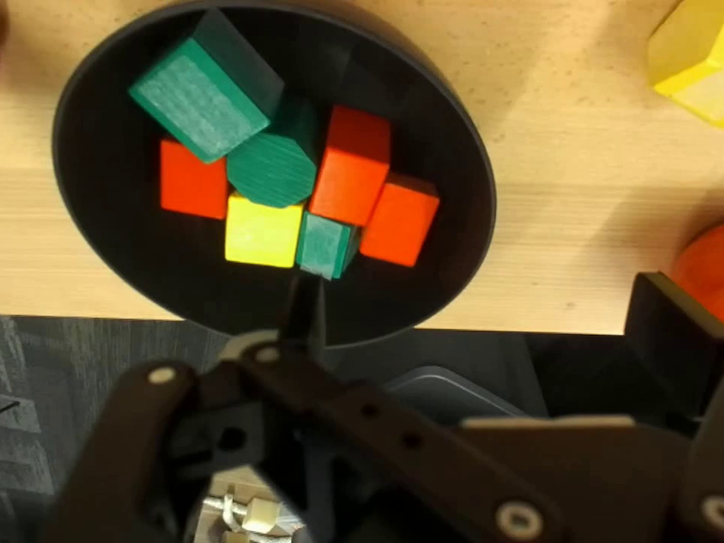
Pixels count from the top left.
Between the blocks near (x=264, y=231) and the black bowl near (x=110, y=158), the one closer to the camera is the black bowl.
A straight line from the blocks near (x=264, y=231) to the black bowl near (x=110, y=158) would be 0.071 meters long.
Measured across, the blocks near (x=264, y=231) comes to 0.034 meters.
